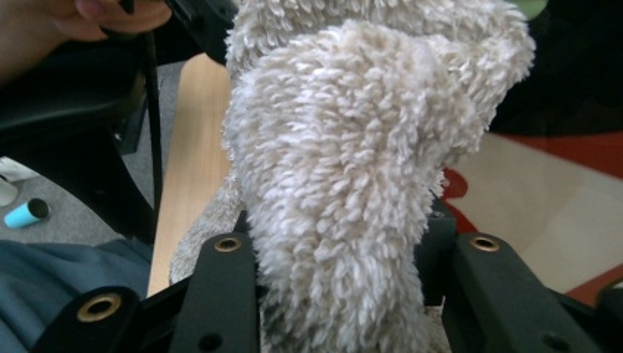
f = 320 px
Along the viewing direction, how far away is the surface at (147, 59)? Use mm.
281 mm
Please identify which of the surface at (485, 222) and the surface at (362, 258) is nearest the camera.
the surface at (362, 258)
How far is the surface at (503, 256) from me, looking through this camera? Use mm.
70 mm
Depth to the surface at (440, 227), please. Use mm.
77 mm
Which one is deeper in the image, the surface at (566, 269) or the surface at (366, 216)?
the surface at (566, 269)
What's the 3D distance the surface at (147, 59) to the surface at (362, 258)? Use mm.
290 mm
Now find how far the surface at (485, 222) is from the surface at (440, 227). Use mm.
174 mm
